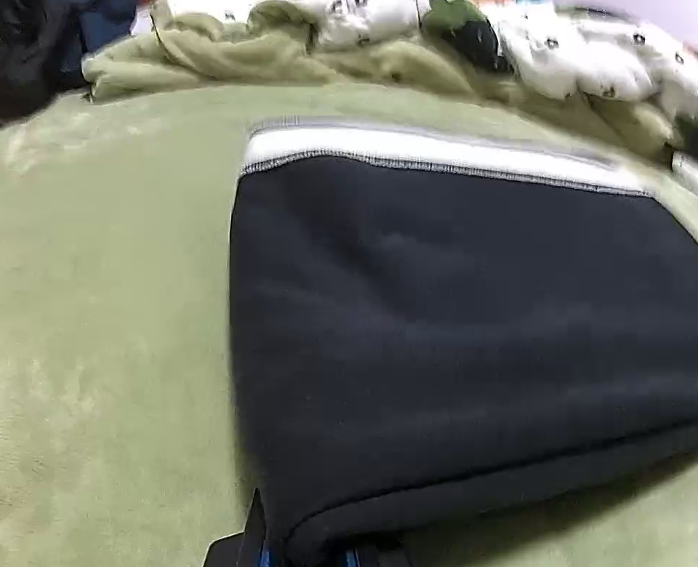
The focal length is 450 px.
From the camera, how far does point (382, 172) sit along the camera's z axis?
26.7 cm

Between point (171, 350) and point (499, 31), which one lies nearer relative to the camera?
point (171, 350)

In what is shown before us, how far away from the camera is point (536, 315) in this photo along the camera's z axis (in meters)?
0.183

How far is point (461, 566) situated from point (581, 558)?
0.168 ft

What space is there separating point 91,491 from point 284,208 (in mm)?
171

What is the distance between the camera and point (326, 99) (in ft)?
2.094

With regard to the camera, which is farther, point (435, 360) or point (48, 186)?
point (48, 186)

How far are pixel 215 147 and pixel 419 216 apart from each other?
27.6 centimetres

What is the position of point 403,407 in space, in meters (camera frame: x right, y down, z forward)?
(0.016, 0.036, 0.126)

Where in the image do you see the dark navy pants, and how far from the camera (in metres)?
(486, 334), 0.165 metres

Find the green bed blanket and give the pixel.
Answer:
(21, 356)

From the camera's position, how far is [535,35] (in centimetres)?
67.9

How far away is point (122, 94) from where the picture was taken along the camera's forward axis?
0.683 meters

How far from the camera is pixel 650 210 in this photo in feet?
0.951

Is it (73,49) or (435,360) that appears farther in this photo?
(73,49)

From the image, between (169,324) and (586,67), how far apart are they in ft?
2.582

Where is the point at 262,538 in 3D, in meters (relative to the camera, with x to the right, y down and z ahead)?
(-0.019, 0.056, 0.087)

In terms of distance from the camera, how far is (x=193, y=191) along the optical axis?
13.30 inches

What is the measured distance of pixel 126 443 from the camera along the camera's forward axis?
146mm
